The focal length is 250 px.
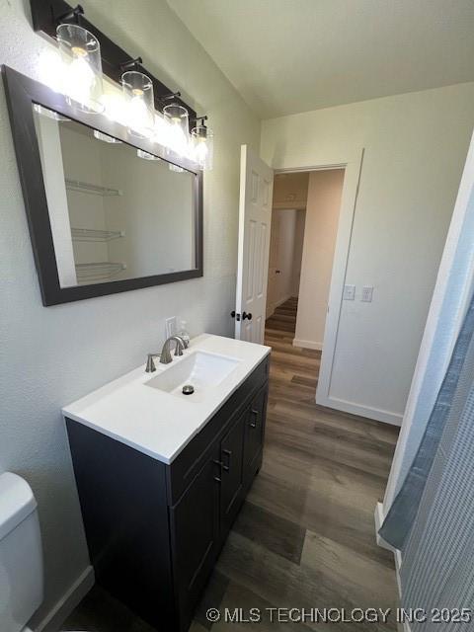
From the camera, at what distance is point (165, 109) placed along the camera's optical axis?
112 cm

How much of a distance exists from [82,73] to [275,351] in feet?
10.6

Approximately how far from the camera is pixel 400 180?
72.1 inches

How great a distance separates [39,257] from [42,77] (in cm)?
53

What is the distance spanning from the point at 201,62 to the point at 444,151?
5.41ft

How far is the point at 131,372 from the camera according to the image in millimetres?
1170

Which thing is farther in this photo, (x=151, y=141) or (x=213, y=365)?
(x=213, y=365)

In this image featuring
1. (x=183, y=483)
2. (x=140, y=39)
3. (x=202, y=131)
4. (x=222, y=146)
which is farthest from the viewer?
(x=222, y=146)

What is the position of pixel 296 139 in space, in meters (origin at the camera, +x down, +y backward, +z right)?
(-1.45, -2.06, 0.49)

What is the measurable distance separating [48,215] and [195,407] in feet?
2.61

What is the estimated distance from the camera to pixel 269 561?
3.95ft

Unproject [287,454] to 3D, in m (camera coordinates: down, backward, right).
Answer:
(1.01, -1.83, 0.37)

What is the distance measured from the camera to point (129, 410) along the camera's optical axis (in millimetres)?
902

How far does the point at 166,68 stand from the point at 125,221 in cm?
74

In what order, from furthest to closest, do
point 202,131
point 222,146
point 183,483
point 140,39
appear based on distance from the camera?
point 222,146, point 202,131, point 140,39, point 183,483

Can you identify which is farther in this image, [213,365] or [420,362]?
[213,365]

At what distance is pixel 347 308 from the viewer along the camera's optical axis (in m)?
2.18

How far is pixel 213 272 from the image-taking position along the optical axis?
175cm

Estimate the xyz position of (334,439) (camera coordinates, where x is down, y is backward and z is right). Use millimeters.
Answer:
(983, -1994, 772)

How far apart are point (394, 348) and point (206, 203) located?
1854mm

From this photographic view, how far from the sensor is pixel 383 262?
1.99 meters

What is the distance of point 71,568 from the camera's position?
1.03 metres

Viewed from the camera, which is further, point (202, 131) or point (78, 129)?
point (202, 131)
